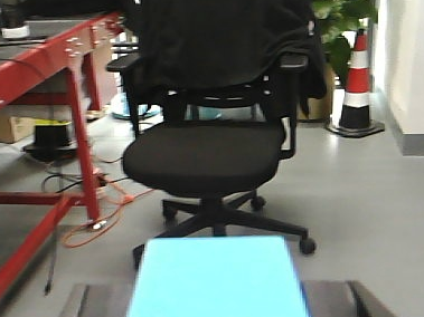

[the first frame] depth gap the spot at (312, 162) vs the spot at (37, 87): 1.9 ft
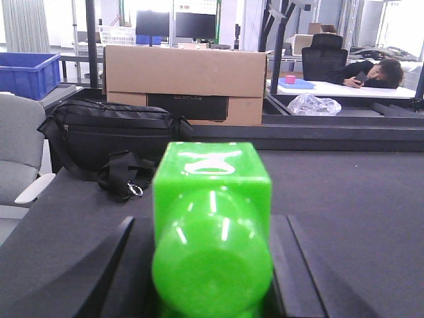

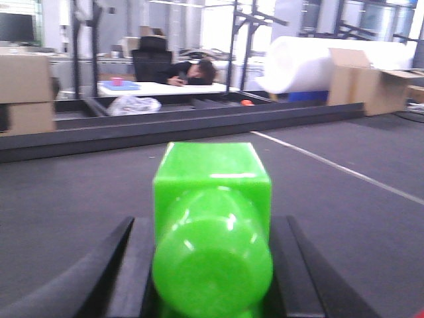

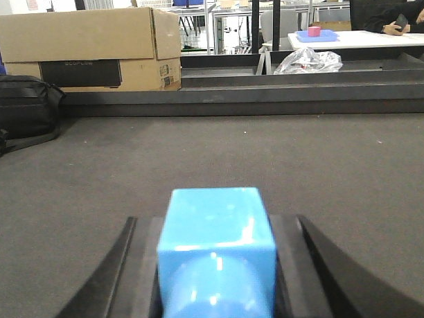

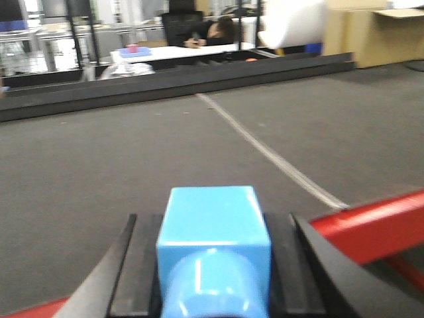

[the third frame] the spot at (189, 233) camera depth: 0.3 ft
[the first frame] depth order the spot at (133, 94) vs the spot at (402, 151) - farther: the spot at (402, 151)
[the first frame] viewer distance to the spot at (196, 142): 5.9 ft
